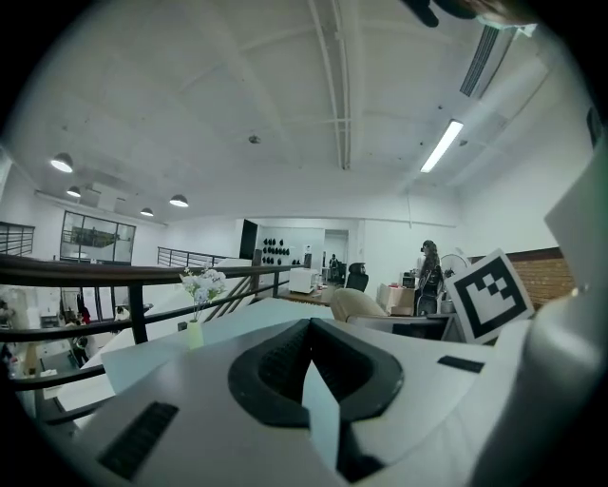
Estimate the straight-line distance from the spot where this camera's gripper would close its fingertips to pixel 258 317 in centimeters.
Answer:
92.9

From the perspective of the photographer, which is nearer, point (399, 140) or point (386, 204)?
point (399, 140)

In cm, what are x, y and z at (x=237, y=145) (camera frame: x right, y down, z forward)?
(-162.9, -241.1, 287.1)

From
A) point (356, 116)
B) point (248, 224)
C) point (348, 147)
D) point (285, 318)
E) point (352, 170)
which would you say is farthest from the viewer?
point (248, 224)

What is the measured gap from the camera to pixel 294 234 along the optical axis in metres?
5.527

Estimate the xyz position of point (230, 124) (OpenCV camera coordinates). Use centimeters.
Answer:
(-154.9, -249.3, 224.1)

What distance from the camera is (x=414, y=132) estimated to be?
71.31 inches

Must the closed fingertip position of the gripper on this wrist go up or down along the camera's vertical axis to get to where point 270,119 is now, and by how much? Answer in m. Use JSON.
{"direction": "up", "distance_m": 2.337}

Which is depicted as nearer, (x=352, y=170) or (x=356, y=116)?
(x=356, y=116)

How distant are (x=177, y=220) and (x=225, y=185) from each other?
2922mm

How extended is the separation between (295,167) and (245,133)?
151.0cm

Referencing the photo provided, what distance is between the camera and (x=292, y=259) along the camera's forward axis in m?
5.486

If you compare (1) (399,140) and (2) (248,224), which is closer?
(1) (399,140)

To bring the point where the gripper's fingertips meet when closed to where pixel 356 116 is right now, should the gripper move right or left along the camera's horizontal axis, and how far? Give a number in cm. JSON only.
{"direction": "right", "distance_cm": 81.4}

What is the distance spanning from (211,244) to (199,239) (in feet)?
2.382

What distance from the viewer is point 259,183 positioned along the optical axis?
148.34 inches

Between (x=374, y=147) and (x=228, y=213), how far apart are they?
419.5 centimetres

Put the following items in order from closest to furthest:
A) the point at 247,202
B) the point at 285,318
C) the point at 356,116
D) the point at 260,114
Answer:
the point at 285,318 → the point at 356,116 → the point at 260,114 → the point at 247,202

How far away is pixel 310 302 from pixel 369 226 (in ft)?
7.594

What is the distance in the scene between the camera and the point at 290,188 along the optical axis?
3548mm

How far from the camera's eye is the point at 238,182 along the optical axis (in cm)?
393.9

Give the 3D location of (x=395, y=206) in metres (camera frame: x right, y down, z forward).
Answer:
(2.051, -0.860, 2.894)

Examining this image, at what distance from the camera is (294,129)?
2.464 metres

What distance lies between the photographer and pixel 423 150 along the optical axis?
2114 mm

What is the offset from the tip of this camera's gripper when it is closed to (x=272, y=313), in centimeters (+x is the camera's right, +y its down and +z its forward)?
(-24.9, 44.6, 85.8)

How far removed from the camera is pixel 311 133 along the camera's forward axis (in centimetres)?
251.7

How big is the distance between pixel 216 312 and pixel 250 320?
2.310m
